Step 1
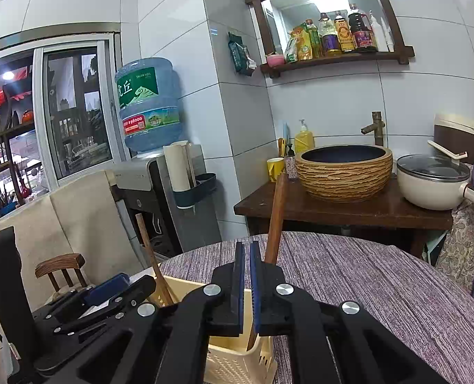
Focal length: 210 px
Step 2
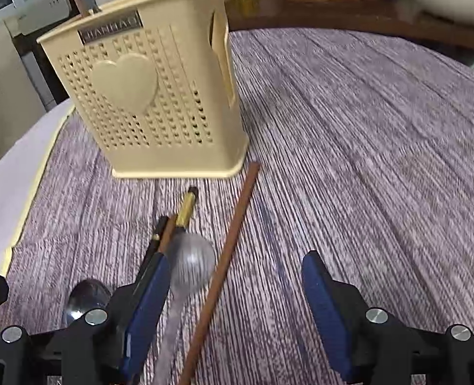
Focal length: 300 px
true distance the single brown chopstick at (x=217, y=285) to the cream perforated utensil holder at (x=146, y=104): 14cm
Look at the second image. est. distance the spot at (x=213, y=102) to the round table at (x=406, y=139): 18cm
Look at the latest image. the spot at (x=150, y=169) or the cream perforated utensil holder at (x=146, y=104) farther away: The spot at (x=150, y=169)
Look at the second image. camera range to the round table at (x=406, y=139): 24cm
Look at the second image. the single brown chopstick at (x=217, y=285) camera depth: 18cm
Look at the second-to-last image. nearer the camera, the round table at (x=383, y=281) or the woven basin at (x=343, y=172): The round table
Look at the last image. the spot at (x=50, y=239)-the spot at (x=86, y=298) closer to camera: The spot at (x=86, y=298)
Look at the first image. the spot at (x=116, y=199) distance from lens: 90cm
